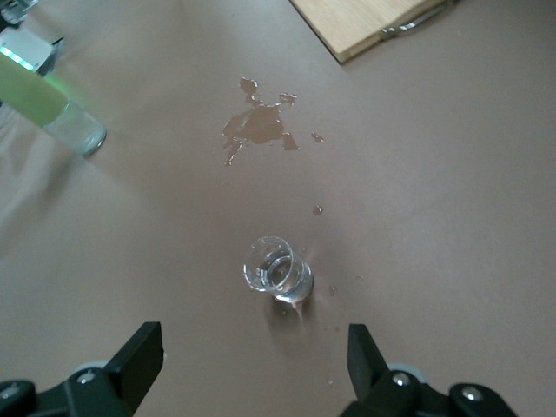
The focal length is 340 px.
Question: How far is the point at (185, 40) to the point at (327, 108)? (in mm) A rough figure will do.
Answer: As the crow flies, the point at (185, 40) to the point at (327, 108) is 422 mm.

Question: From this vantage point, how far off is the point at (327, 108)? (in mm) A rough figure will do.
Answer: In this image, the depth of the point at (327, 108) is roughly 429 mm.

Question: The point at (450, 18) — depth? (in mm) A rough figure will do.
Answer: By my estimate, the point at (450, 18) is 416 mm from the camera.

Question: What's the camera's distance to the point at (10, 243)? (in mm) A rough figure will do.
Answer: The camera is separated from the point at (10, 243) by 589 mm.

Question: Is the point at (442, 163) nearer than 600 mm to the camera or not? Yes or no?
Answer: yes

